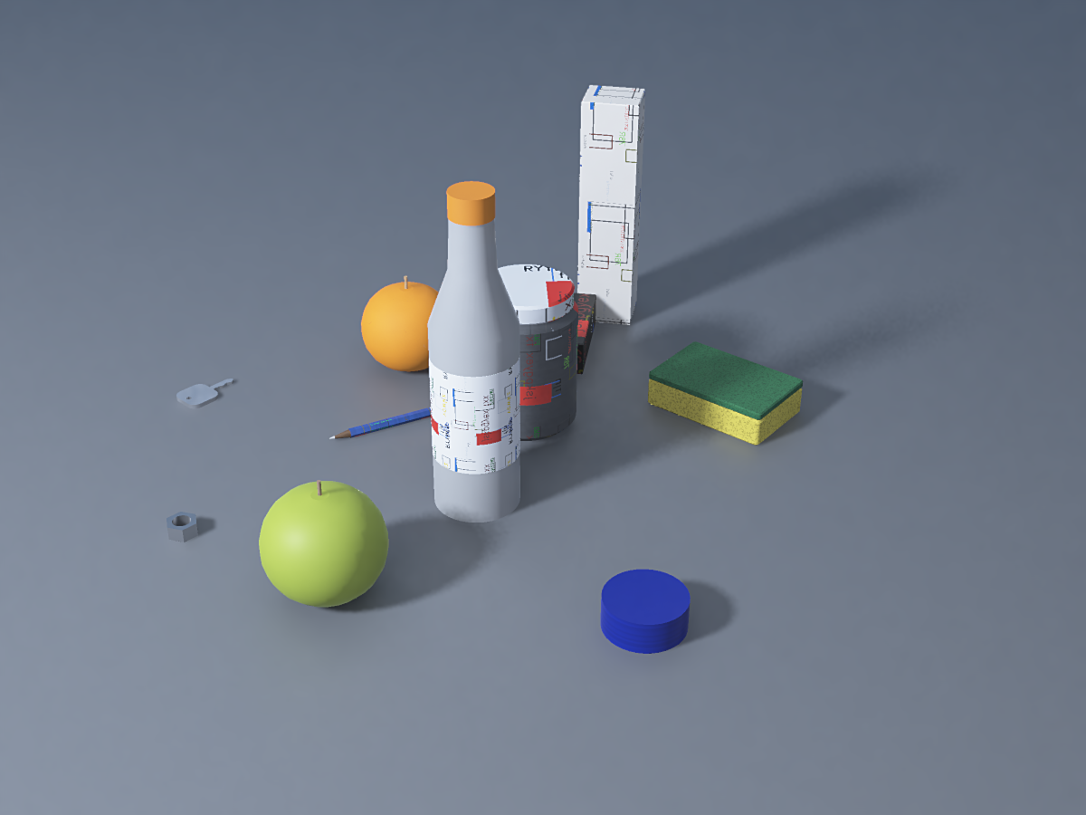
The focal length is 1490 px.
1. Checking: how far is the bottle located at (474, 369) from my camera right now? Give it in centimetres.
95.3 centimetres.
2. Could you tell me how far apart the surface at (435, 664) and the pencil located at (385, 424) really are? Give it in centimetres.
26.8 centimetres.
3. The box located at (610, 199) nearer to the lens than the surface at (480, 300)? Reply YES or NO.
NO.
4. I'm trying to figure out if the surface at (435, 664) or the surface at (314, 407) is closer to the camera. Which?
The surface at (435, 664).
